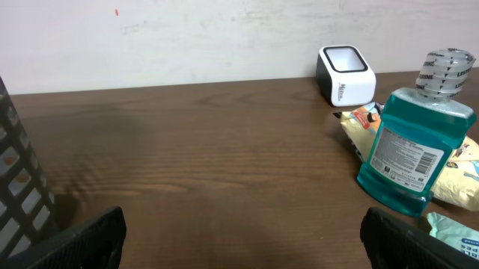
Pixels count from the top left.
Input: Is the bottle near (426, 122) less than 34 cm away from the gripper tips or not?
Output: yes
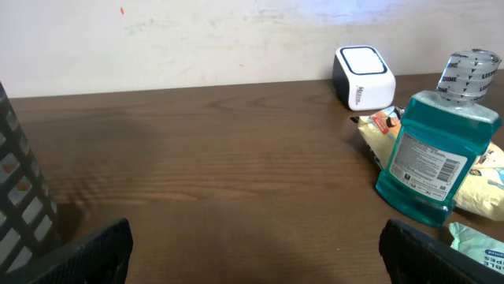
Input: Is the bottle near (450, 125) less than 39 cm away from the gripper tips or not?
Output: yes
